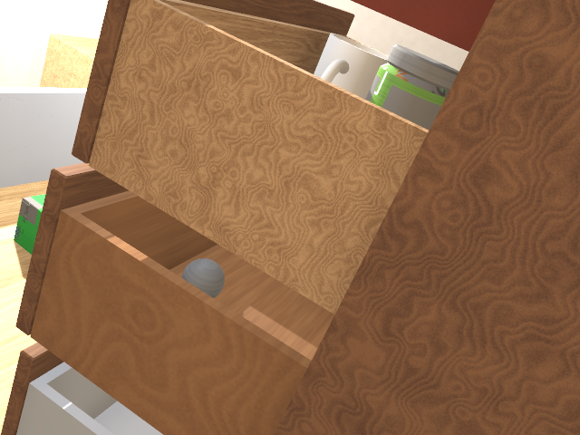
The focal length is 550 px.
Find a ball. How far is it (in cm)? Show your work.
Pixel: (205, 276)
Opposite edges: (190, 264), (223, 286)
Apparent span = √((223 − 190)² + (286 − 264)²) = 40 px
True span ≈ 3.4 cm
Depth = focal length × true span ÷ apparent span = 550 × 3.4 ÷ 40 = 46.8 cm
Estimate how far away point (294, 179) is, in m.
0.269
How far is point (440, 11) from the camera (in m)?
0.225
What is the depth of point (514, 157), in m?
0.209
